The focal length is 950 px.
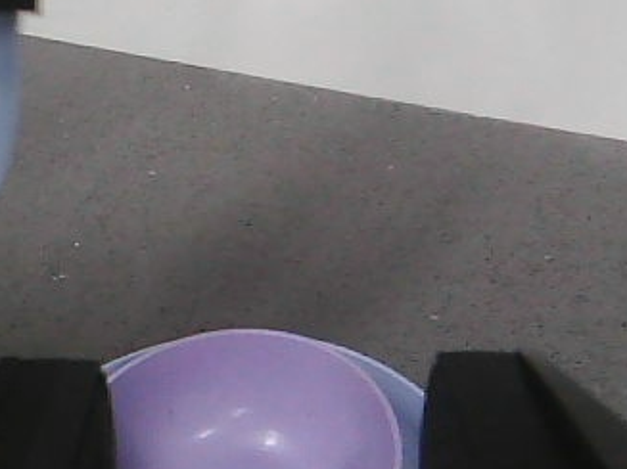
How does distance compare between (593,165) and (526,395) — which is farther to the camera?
(593,165)

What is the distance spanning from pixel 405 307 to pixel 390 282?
0.078ft

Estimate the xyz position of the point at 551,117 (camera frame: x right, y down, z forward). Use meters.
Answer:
(0.165, -0.082, 0.667)

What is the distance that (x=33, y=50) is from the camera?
2.777 ft

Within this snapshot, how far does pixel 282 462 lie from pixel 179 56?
1.570 feet

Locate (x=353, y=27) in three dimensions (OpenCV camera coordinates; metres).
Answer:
(0.030, -0.156, 0.705)

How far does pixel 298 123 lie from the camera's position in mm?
699

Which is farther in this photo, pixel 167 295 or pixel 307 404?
pixel 167 295

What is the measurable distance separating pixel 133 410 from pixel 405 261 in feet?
0.669

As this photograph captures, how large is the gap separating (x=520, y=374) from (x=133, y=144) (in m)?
0.608

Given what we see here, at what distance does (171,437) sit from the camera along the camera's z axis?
0.424 m

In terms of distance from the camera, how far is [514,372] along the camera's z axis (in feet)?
0.372

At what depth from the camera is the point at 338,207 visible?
1.990 ft

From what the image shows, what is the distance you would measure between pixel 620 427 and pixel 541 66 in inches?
22.88

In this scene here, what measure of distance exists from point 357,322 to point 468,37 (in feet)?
0.826

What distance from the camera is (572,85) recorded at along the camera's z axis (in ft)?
2.122

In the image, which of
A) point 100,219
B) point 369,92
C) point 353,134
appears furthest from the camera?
point 369,92

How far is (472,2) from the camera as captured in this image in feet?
2.125

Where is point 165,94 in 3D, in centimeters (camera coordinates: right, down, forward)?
(-12.0, -11.3, 75.7)

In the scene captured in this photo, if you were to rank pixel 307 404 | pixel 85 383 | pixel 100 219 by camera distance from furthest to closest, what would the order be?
pixel 100 219 > pixel 307 404 > pixel 85 383

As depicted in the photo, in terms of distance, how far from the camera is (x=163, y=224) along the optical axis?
0.605m

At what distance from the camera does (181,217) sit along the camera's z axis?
0.611 meters

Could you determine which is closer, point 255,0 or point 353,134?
point 353,134
